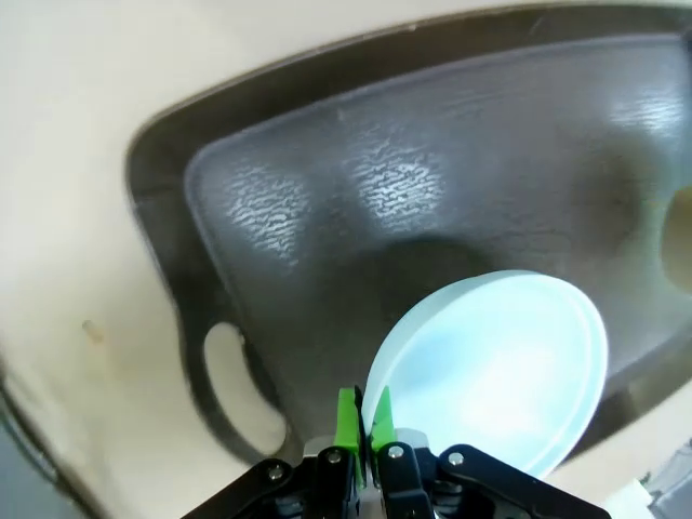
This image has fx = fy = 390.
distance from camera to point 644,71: 0.183 meters
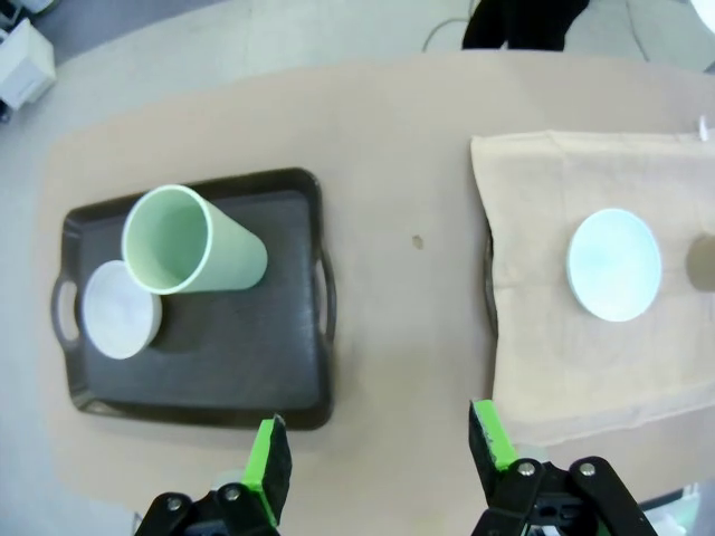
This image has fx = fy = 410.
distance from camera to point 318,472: 0.431 meters
